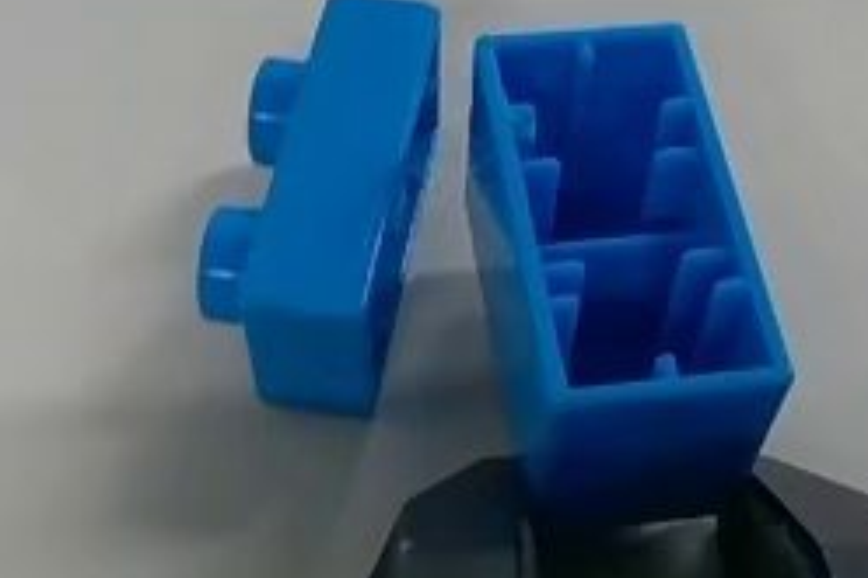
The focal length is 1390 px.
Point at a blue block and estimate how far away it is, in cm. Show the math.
Pixel: (624, 267)
Edge pixels: (575, 28), (675, 515)
Size in pixels = sqrt((675 - 575)**2 + (515 - 28)**2) = 497 px
True size ~ 3.7 cm
Depth = focal length * true size / size in pixels = 1390 * 3.7 / 497 = 10.3 cm
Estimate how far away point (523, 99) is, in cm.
10.6
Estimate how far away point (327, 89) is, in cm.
11.0
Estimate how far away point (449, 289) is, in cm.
11.6
